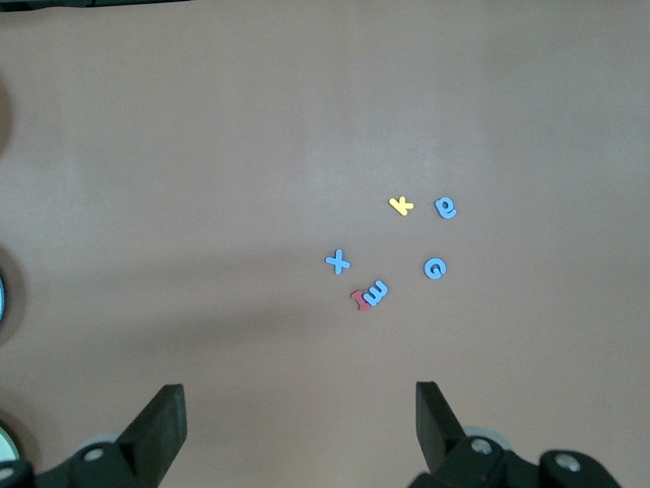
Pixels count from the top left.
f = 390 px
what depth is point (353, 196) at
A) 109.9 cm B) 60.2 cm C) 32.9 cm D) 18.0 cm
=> B
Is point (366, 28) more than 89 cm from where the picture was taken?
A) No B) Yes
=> A
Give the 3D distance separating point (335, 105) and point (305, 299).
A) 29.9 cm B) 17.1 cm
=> A
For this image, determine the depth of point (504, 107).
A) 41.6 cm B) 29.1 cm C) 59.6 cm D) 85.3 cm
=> C
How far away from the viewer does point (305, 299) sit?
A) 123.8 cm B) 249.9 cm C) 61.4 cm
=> C
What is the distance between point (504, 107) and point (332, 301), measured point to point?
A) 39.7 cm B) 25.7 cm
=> A
